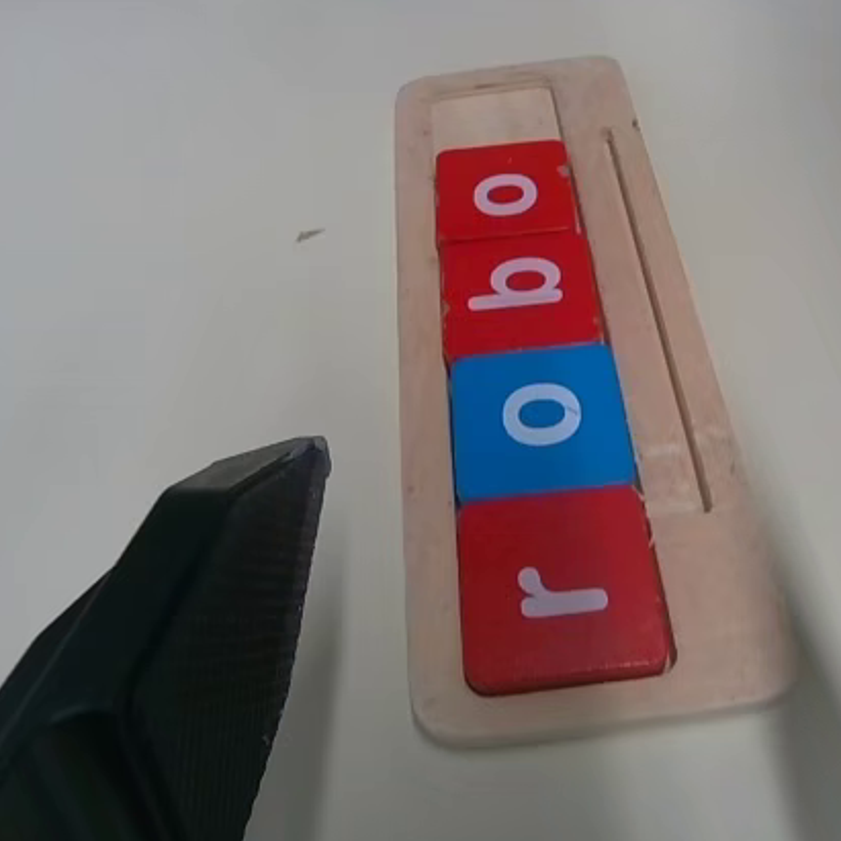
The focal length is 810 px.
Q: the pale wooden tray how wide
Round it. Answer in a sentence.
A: It's about 2 in across.
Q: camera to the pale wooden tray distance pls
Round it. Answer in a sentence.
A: It's roughly 5 in from the lens.
